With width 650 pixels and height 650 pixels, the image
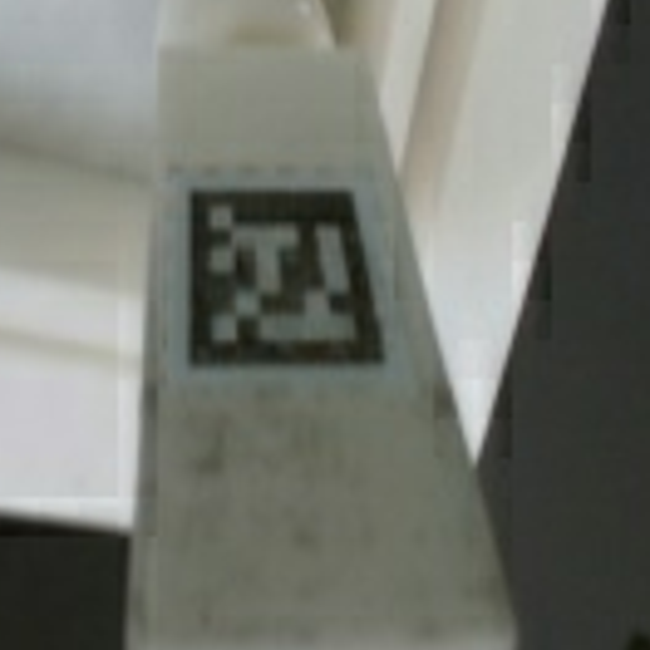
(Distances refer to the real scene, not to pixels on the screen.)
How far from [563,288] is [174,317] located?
12.8 cm

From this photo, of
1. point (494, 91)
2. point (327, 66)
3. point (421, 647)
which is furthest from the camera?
point (494, 91)

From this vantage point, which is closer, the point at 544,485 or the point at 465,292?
the point at 465,292

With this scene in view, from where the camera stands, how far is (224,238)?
0.291 feet

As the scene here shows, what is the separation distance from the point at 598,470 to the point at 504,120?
3.55 inches

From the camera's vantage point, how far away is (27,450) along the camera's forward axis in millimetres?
137

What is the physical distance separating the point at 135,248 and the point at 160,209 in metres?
0.053

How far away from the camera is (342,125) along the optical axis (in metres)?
0.105

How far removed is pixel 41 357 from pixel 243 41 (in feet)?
0.159

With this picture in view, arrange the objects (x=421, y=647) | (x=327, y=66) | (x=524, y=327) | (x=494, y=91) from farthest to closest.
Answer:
(x=524, y=327) > (x=494, y=91) > (x=327, y=66) > (x=421, y=647)

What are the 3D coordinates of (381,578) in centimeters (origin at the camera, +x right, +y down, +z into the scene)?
(0.5, 1.2, 6.4)

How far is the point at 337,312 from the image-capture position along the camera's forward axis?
8.3 cm

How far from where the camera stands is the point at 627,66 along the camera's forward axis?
172mm

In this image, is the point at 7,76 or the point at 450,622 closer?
the point at 450,622

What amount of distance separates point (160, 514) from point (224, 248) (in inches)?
1.06

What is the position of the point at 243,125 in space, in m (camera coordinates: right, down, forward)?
(-0.011, -0.015, 0.102)

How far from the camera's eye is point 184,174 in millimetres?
95

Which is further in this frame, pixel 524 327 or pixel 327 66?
pixel 524 327

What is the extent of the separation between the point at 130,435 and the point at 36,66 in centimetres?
4.3

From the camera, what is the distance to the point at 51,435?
13.7 cm

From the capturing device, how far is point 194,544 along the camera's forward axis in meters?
0.064

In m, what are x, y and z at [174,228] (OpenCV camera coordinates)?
(-0.017, -0.006, 0.088)

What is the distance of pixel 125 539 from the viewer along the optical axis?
0.600 feet
